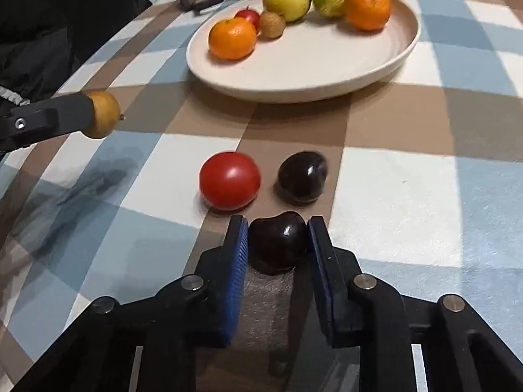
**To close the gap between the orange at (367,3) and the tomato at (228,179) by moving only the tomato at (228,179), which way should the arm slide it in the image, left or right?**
Right

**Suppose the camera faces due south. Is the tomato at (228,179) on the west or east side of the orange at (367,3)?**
East

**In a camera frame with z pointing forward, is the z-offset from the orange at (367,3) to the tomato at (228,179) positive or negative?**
Negative

